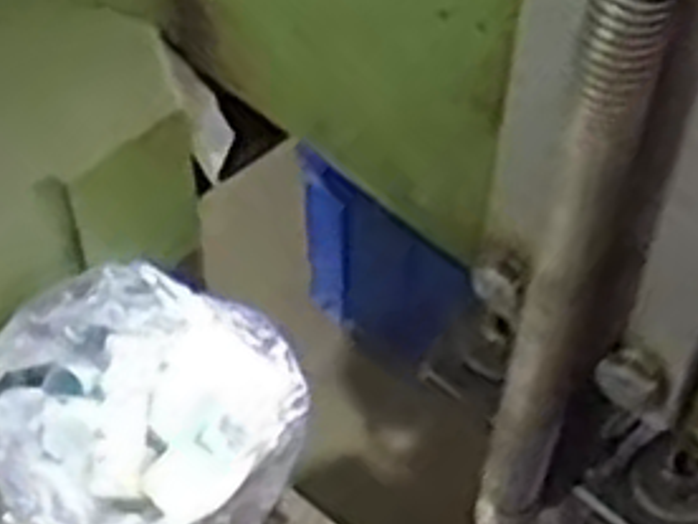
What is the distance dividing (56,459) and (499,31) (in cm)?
42.3

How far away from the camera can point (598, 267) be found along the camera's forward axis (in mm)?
233

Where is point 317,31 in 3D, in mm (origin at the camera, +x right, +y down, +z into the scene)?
(-6, -39, 275)

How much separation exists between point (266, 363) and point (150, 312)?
0.165 ft

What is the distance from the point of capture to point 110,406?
63.3cm

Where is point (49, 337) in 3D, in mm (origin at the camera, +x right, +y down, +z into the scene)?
(-115, 29, 600)

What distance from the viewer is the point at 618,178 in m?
0.22

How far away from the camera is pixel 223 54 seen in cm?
30.3

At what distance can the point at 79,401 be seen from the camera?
0.63 m

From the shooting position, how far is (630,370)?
0.839ft

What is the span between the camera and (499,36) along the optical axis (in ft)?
0.77

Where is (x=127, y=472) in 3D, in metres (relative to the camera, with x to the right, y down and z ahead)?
(-0.088, 0.084, 0.620)

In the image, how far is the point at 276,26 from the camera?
283 mm

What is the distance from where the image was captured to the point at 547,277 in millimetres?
237
